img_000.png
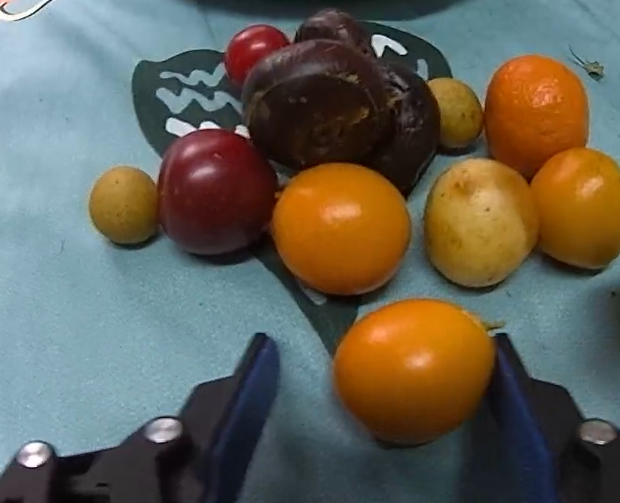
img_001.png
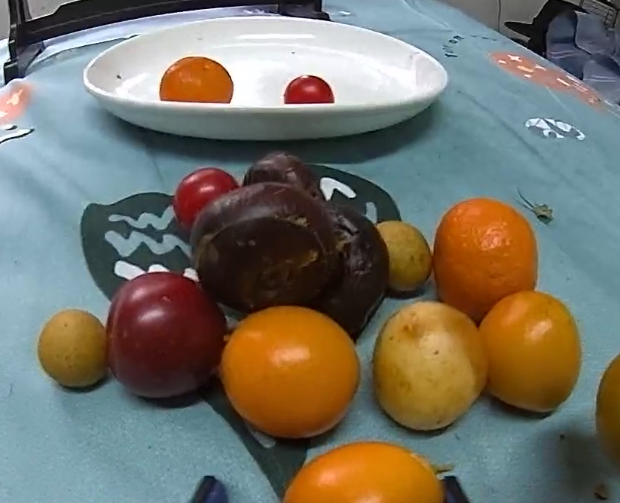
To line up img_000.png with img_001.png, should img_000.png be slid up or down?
down
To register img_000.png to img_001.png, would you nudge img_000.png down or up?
down
